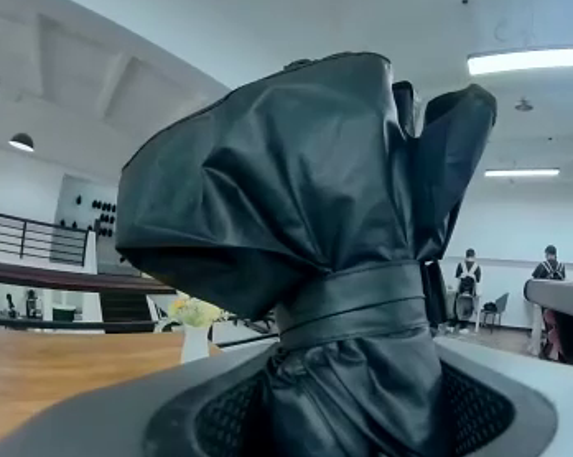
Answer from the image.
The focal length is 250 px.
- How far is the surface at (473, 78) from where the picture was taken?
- The depth is 7ft.
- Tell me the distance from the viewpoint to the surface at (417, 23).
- Roughly 6ft from the viewpoint.
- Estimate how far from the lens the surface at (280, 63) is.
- About 6ft from the camera.
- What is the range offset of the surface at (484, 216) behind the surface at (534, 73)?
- Around 8ft deeper.
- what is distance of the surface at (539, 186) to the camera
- It's roughly 11ft from the lens.
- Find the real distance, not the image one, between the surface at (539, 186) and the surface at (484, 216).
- I get 4ft.
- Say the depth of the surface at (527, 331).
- I'd estimate 11ft.
